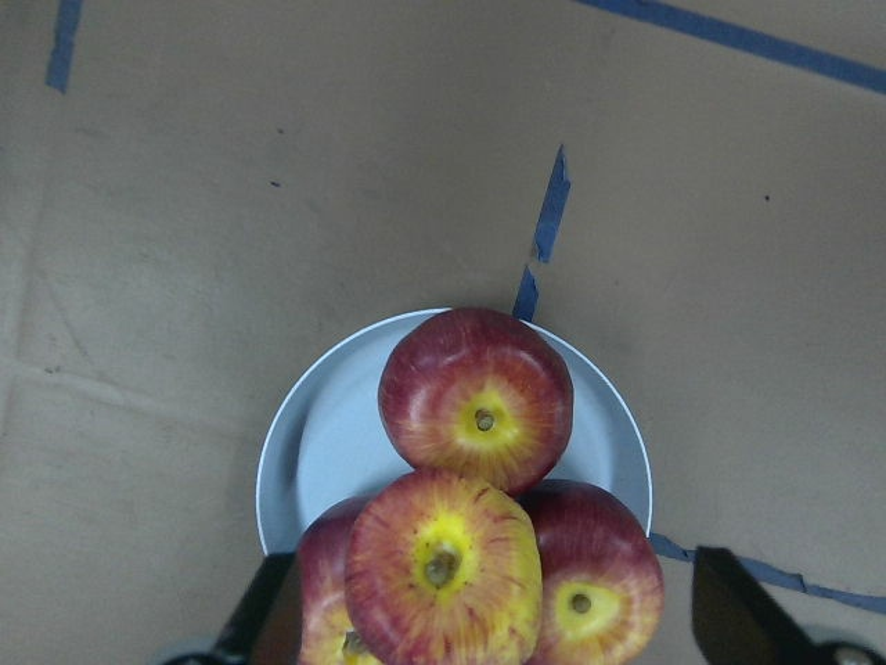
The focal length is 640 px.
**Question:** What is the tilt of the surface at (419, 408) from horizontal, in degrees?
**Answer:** 16 degrees

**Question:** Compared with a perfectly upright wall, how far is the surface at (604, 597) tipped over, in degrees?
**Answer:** 87 degrees

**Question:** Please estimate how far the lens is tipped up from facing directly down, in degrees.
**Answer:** 8 degrees

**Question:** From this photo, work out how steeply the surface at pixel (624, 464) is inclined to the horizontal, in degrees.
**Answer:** 54 degrees

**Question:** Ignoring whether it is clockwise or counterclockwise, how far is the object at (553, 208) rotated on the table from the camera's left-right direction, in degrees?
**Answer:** 77 degrees

